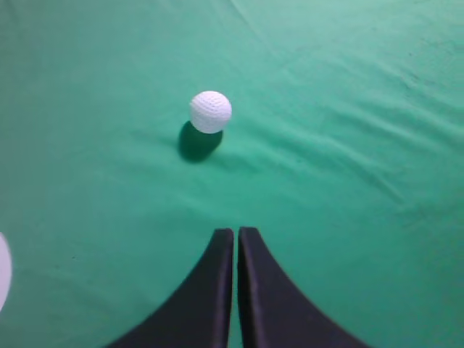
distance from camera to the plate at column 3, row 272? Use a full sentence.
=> The distance from the camera to the plate at column 3, row 272 is 272 mm.
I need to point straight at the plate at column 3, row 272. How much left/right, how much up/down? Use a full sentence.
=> In the wrist camera view, aligning the jaws with the plate at column 3, row 272 takes a move of 176 mm left and 103 mm down.
